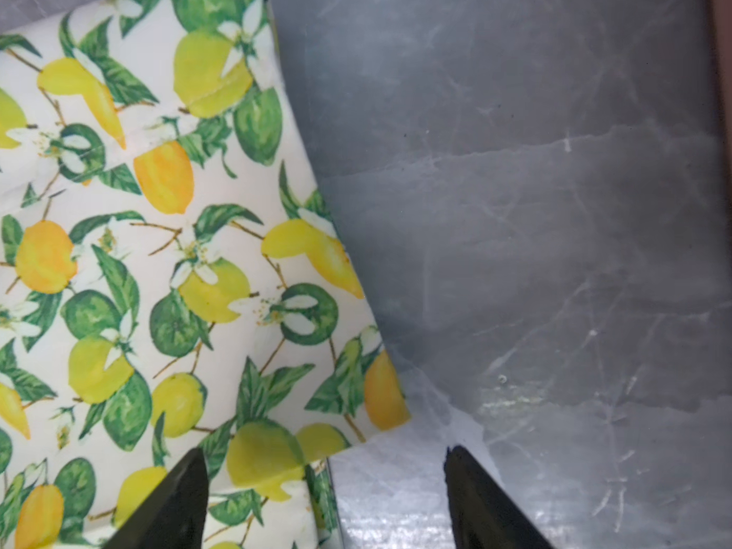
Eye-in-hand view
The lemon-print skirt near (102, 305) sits 3.6 in from the gripper's fingertips.
